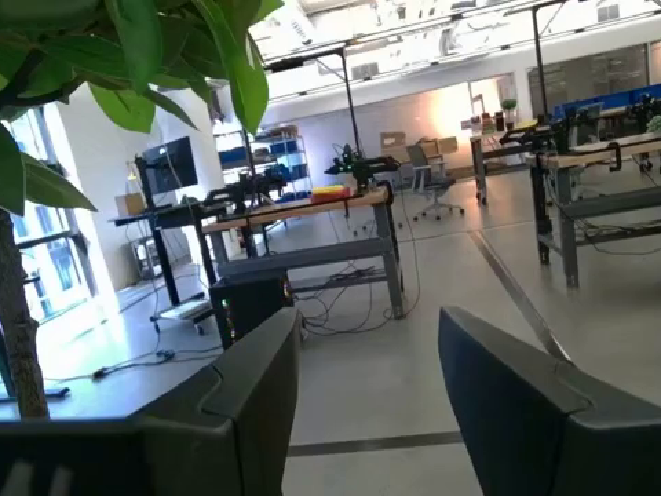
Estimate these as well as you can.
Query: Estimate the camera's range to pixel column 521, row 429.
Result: approximately 69 millimetres
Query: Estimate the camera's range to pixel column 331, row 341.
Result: approximately 2857 millimetres
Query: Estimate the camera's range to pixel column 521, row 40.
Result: approximately 5078 millimetres
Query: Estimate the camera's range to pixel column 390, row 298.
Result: approximately 3339 millimetres
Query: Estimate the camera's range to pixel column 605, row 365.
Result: approximately 2045 millimetres
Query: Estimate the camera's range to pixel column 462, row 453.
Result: approximately 1658 millimetres
